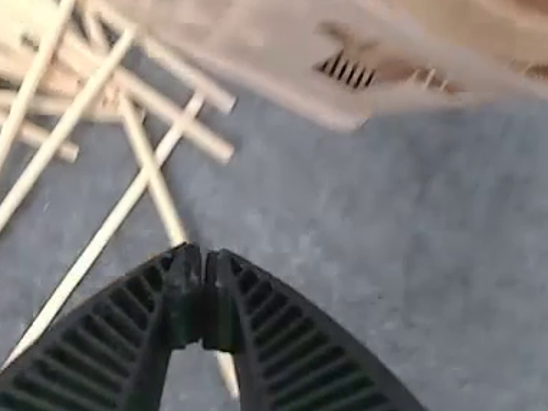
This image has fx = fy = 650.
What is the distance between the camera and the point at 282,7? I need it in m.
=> 0.178
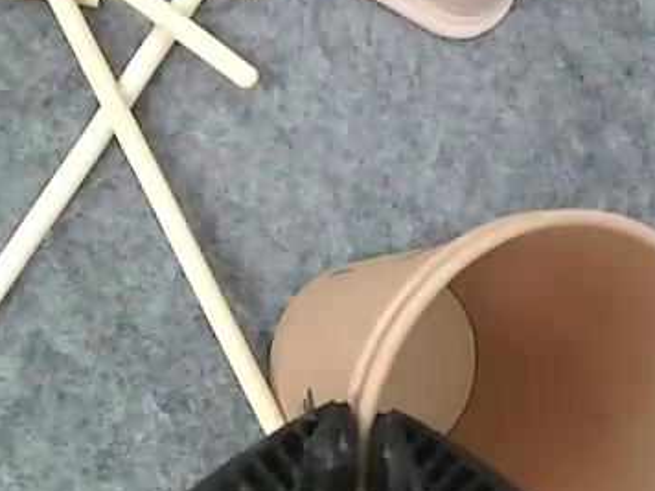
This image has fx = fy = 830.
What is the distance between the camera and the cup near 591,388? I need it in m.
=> 0.178
